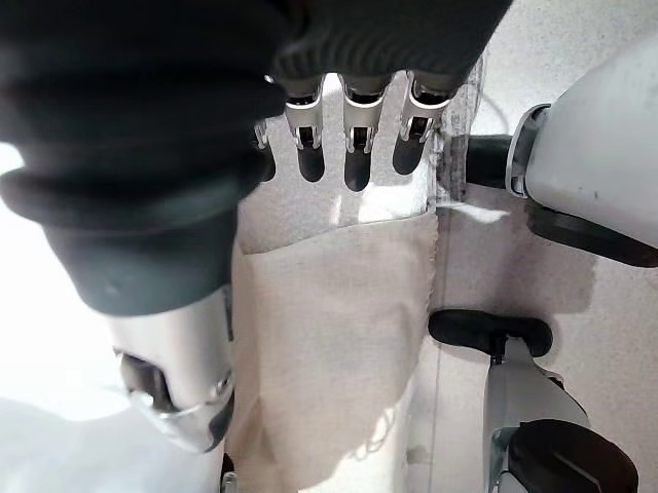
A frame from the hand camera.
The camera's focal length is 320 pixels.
**distance from camera to pixel <529, 434>, in cm? Round it. Leave out the unit.**
29

**Is pixel <15, 200> or is pixel <626, 349> the farther one from the camera?**
pixel <626, 349>

**I'm trying to figure out if pixel <475, 381> or pixel <520, 461> is closer to the camera. Which?**
pixel <520, 461>

**What's the camera's distance to pixel <391, 402>, in cm? Round it. Leave out the unit.**
43

**What's the camera depth reading for pixel <418, 119>, in cm? Round it. Leave out the unit.**
15

